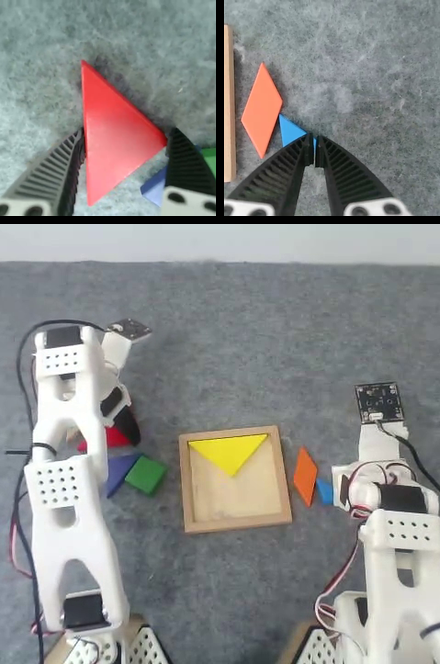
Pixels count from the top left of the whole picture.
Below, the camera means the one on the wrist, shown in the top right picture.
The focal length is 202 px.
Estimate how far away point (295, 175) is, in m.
0.10
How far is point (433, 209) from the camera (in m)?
0.17
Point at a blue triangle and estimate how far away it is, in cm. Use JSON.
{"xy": [289, 130], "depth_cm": 16.2}
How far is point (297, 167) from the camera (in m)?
0.10
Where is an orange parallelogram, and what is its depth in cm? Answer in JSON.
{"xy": [262, 110], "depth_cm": 15.9}
